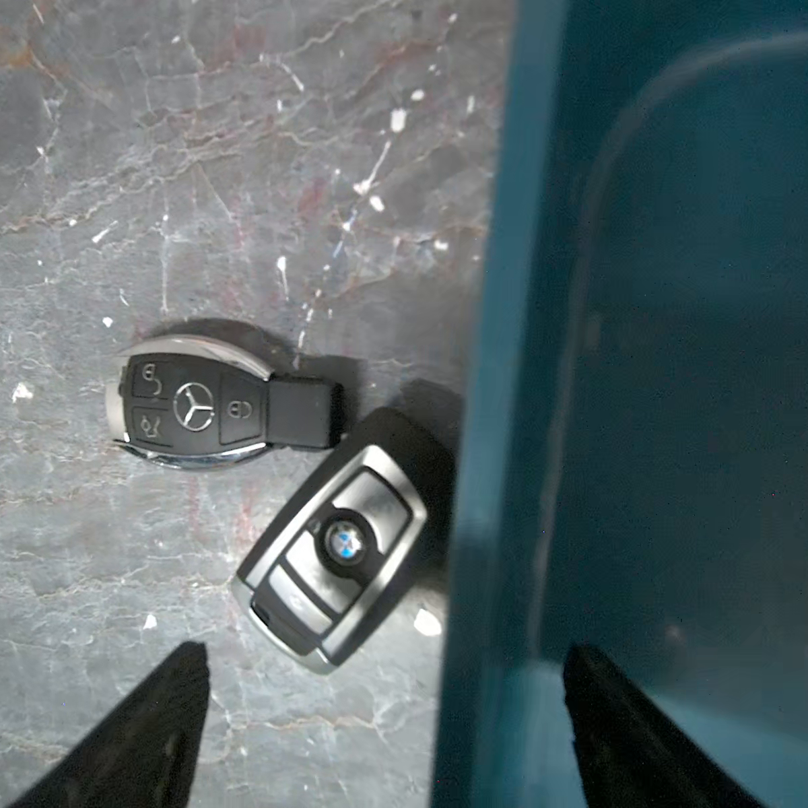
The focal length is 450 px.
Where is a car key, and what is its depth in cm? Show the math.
Position in the image: (329, 570)
Endpoints: (270, 639), (435, 440)
Size in pixels = sqrt((435 - 270)**2 + (639 - 440)**2) = 259 px
Physical size ~ 6.7 cm
Distance = focal length * physical size / size in pixels = 450 * 6.7 / 259 = 11.6 cm
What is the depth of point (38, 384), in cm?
16.1
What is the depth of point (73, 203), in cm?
15.0
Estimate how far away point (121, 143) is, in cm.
14.3
